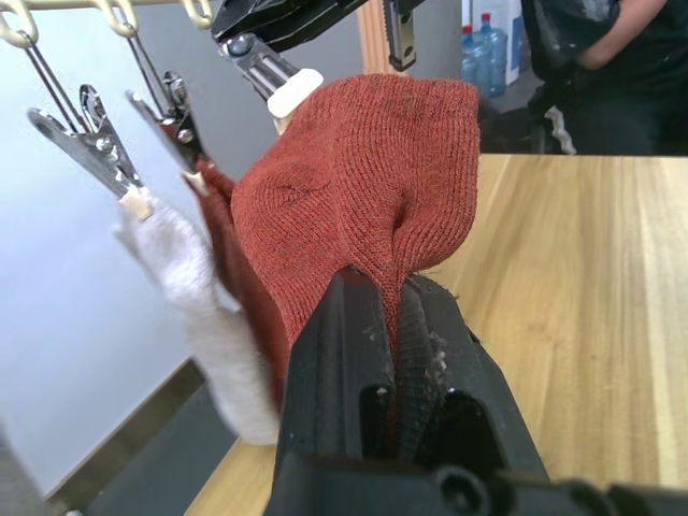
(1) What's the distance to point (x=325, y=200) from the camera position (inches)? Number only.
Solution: 4.3
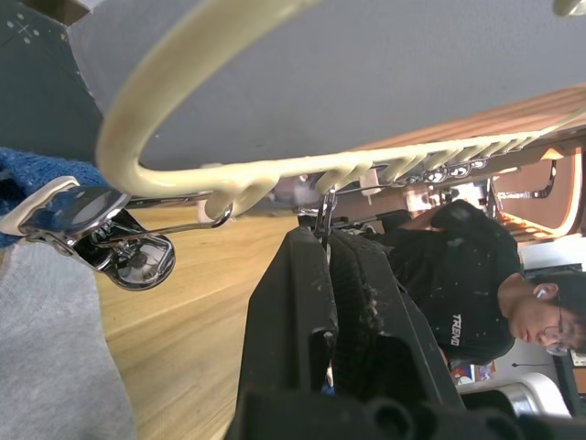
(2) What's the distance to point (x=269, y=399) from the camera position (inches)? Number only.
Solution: 2.0
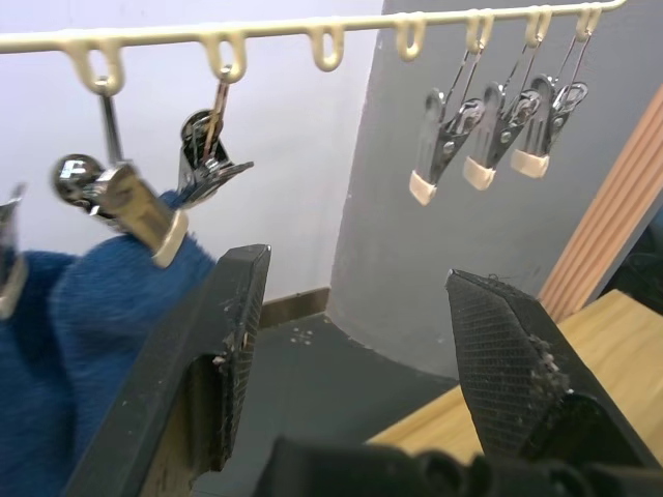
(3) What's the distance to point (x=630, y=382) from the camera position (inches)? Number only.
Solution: 13.9
